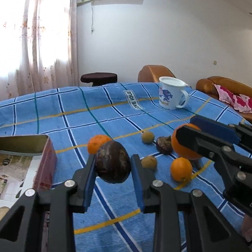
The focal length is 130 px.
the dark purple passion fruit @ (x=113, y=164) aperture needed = 2.9 cm
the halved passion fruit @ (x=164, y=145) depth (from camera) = 23.7 cm
